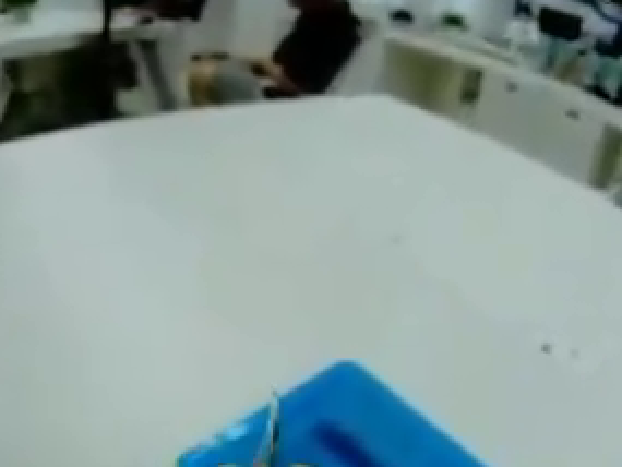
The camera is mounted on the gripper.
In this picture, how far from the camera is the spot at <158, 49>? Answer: Approximately 2.057 m
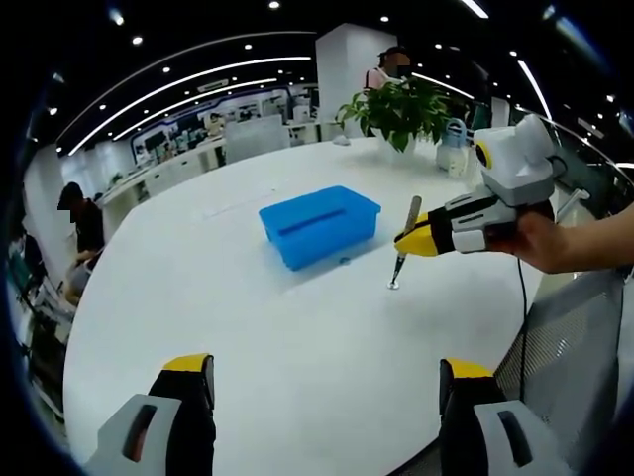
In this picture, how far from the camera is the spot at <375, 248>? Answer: Approximately 0.323 m
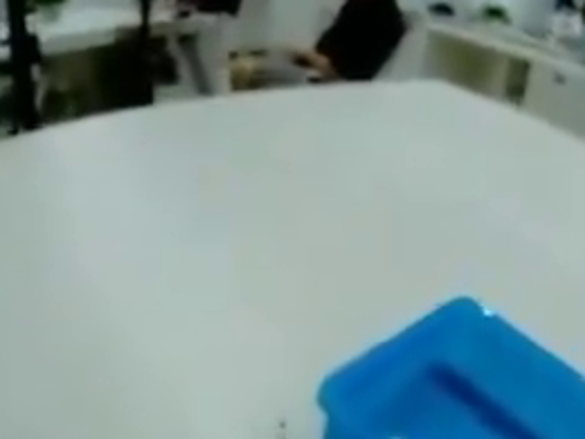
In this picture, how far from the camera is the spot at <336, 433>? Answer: Approximately 0.202 m
